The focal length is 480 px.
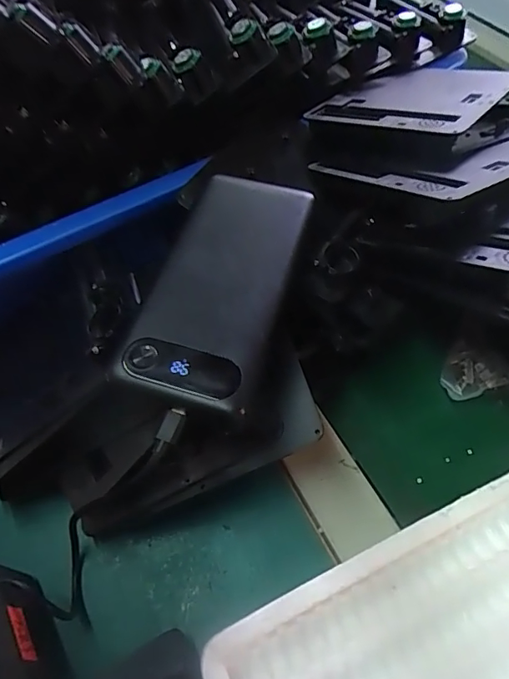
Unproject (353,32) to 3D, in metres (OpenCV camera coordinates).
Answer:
(0.076, -0.236, 0.372)

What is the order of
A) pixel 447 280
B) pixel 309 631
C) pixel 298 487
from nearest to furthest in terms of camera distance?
pixel 309 631, pixel 447 280, pixel 298 487

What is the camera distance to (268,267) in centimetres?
25.7

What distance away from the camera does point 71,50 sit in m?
0.268

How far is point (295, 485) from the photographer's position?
0.291 m

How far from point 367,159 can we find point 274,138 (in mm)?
74

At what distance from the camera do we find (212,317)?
242 mm

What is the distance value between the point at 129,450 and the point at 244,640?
108 millimetres

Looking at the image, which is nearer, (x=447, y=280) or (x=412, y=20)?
(x=447, y=280)

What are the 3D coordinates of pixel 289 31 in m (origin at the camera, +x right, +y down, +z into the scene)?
(0.025, -0.214, 0.337)

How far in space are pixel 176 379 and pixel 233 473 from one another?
6.4cm

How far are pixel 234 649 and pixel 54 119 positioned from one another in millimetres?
308

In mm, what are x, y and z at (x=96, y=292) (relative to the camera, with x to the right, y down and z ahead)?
(-95, -28, 291)

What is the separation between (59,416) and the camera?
26.9cm

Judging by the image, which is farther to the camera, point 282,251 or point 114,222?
point 114,222

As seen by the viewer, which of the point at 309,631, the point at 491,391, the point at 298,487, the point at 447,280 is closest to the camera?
the point at 309,631

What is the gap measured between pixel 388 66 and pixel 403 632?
0.393 meters

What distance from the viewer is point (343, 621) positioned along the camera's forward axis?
0.778 feet

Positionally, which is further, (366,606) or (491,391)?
(491,391)

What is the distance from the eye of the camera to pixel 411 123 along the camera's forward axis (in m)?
0.301

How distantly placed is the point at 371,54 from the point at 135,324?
28.9 cm

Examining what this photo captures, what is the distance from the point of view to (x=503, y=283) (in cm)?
23.9

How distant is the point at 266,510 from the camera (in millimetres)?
288
